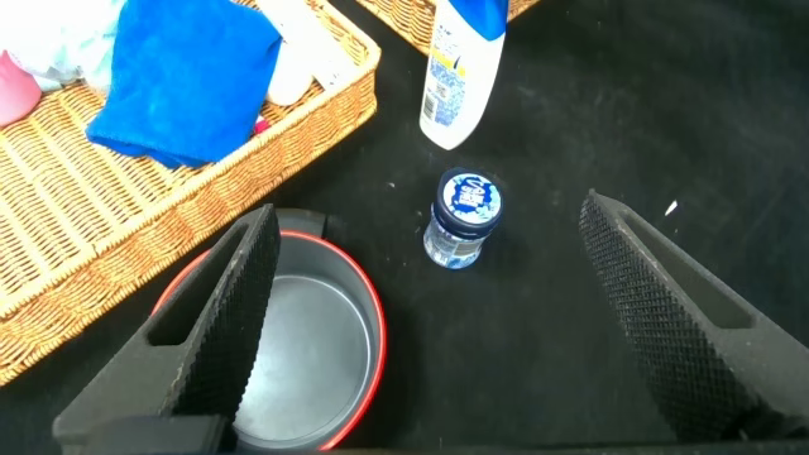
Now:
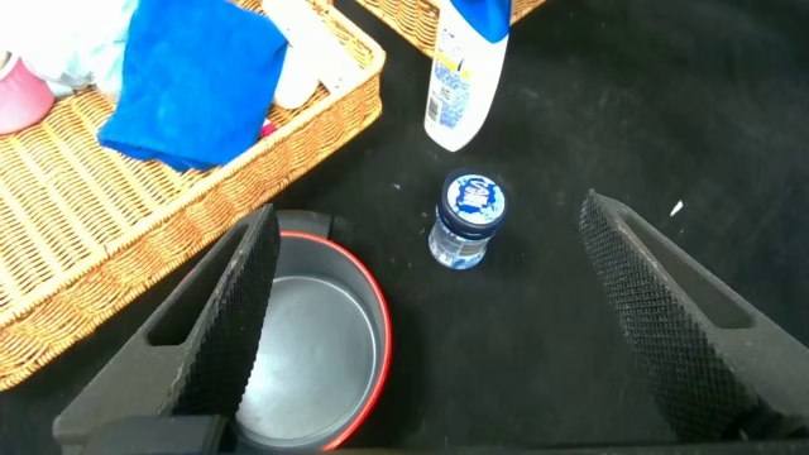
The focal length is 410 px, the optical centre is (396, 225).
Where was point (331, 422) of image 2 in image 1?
[326, 423]
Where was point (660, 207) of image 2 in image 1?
[655, 207]
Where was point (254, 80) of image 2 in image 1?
[247, 76]
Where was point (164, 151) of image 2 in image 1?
[155, 147]
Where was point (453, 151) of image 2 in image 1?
[448, 149]
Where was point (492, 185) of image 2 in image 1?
[488, 184]
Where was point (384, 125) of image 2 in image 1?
[379, 123]
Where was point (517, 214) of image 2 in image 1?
[513, 213]
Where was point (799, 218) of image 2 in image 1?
[791, 218]
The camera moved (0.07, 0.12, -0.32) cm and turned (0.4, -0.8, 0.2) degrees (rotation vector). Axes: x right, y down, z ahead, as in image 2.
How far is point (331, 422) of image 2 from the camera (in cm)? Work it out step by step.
Match in image 1: (326, 423)
Lens distortion: small
With the camera's turn undone = (326, 423) rotated by (-0.4, 0.8, -0.2) degrees = (332, 426)
Parallax in y = 426 - 422 = 4 px, too small to triangulate
Depth: about 28.7 cm
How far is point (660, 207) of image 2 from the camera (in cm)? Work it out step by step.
Match in image 1: (655, 207)
Lens distortion: small
With the camera's turn undone = (655, 207) rotated by (-0.4, 0.8, -0.2) degrees = (663, 209)
Parallax in x = 663 - 660 = 3 px, too small to triangulate
Depth: about 38.0 cm
